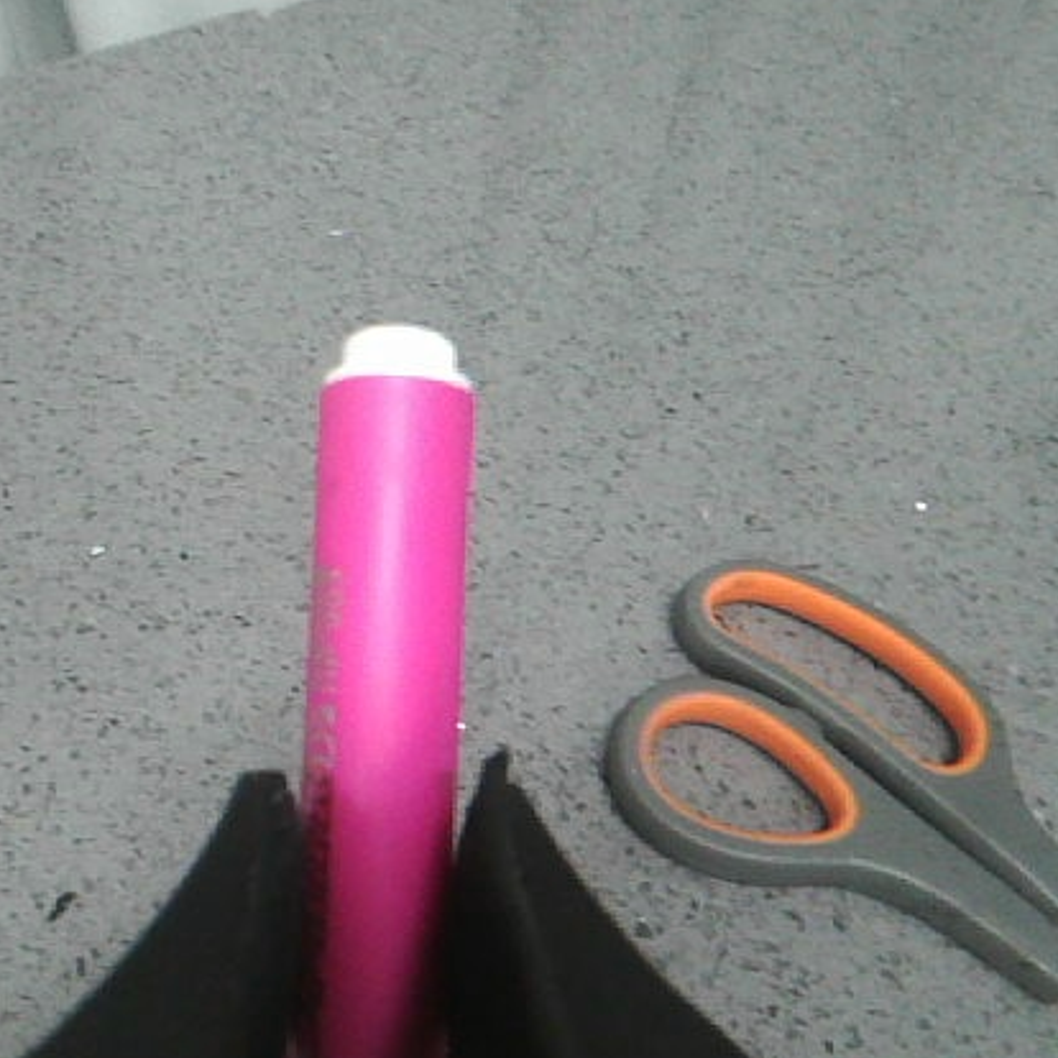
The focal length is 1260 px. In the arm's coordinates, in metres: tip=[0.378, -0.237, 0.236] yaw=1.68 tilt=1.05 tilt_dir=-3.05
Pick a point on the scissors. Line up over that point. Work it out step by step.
Scissors: pixel (926, 834)
Spot straight below the gripper: (380, 872)
Error right in the picture ~ 0.115 m
Error up in the picture ~ 0.063 m
Picture right, in the arm's axes = (cos(yaw), sin(yaw)) = (cos(1.68), sin(1.68)) = (-0.109, 0.994)
Picture up, in the arm's axes = (-sin(yaw), cos(yaw)) = (-0.994, -0.109)
Move = error right * picture right + error up * picture up = 0.115 * (-0.109, 0.994) + 0.063 * (-0.994, -0.109) = (-0.075, 0.107) m
New position = tip + move = (0.378, -0.237) + (-0.075, 0.107) = (0.303, -0.130) m
Length of the move = sqrt((-0.075)**2 + 0.107**2) = 0.131 m
Lined up before moving (within 0.02 m)? 0.131 >= 0.02, so no
